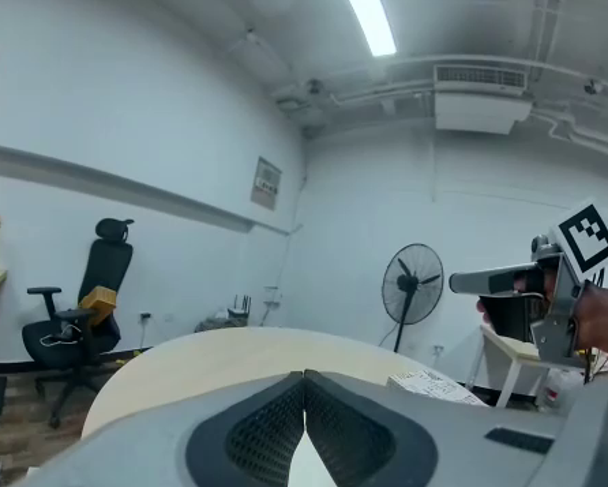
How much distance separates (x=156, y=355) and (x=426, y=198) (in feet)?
8.592

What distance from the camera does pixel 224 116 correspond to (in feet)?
5.951

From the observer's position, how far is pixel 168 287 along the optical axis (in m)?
1.580

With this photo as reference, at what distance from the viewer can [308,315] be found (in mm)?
2566

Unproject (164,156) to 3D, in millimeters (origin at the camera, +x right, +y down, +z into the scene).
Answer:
(-1087, -720, 1395)

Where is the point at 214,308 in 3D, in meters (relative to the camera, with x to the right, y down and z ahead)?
(-0.959, 0.689, 2.009)

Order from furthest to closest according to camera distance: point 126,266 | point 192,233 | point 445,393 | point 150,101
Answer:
1. point 192,233
2. point 150,101
3. point 126,266
4. point 445,393

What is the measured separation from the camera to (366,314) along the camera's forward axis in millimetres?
2241

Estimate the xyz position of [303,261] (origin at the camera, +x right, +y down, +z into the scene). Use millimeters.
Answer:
(-8, 236, 2736)

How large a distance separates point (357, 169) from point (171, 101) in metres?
2.170

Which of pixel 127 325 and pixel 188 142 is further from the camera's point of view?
pixel 188 142

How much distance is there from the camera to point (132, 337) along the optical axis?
51.08 inches

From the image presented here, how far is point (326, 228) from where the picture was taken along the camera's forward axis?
8.766 feet

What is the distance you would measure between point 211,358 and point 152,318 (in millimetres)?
1443

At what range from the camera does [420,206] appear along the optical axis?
2177mm

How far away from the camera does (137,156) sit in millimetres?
1213

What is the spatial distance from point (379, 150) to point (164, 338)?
10.546 ft

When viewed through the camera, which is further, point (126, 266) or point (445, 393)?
point (126, 266)

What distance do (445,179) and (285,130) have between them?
6.684 feet

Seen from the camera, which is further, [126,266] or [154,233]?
[154,233]

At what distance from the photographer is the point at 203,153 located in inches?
66.55

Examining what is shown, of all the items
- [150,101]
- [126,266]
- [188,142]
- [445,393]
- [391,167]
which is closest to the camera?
[445,393]

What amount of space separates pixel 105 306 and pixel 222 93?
206.5cm
